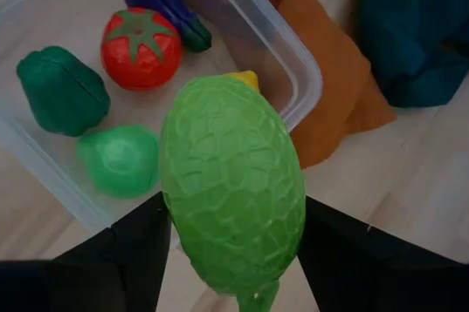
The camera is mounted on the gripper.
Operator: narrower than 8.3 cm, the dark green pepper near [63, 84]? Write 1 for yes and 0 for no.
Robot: 1
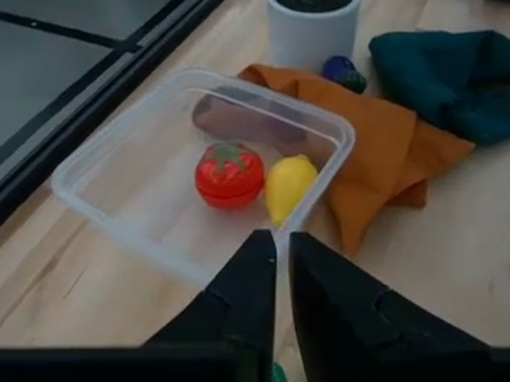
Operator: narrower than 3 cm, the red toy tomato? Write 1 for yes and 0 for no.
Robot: 0
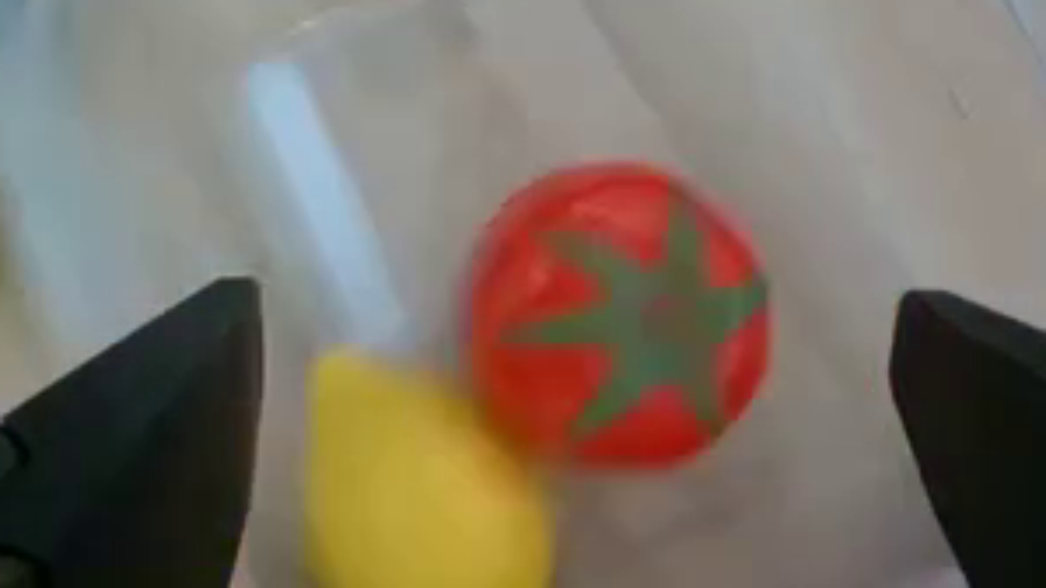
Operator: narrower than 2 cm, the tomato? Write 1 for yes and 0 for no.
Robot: 0
